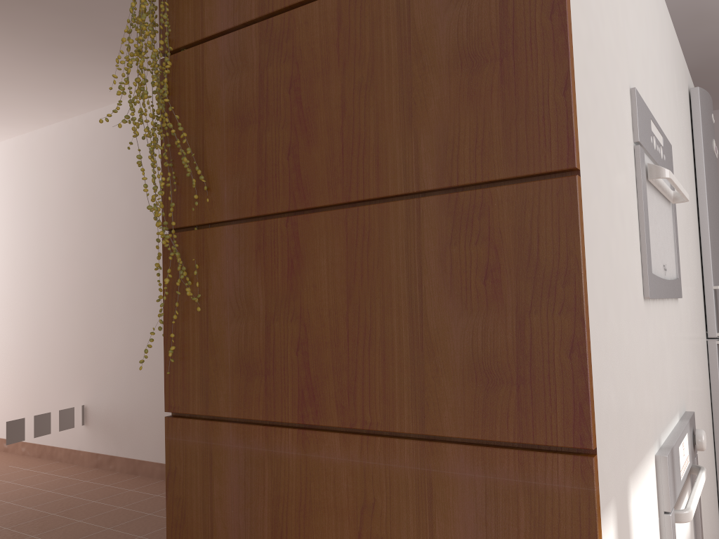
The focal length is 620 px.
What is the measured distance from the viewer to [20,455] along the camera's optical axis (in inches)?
187

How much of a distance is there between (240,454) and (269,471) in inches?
3.2

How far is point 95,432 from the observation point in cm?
428

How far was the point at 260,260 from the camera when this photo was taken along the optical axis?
122 centimetres

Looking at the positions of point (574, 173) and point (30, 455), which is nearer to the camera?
point (574, 173)

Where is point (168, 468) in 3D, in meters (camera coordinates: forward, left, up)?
(1.34, 0.41, -0.43)

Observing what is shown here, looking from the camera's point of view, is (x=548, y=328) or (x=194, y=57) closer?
(x=548, y=328)

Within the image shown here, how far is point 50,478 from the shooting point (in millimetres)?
4001

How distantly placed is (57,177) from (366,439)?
4348 mm

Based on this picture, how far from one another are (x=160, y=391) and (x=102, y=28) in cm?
214

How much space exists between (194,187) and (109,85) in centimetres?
309

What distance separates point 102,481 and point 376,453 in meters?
3.42

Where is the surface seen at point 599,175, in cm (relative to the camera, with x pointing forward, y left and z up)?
(103, -40, 16)

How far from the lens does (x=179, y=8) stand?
1380mm

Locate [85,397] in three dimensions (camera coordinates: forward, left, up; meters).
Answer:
(4.36, 1.92, -0.90)

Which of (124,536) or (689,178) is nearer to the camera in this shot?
(689,178)

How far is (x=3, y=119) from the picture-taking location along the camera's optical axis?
4.56 meters

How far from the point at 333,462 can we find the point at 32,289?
4.42 m

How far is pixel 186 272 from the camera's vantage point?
1.33 meters

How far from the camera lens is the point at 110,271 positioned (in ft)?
14.0

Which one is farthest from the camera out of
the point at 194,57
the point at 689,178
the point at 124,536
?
the point at 124,536

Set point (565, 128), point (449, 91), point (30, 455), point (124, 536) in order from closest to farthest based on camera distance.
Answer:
point (565, 128), point (449, 91), point (124, 536), point (30, 455)

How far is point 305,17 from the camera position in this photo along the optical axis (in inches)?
46.5
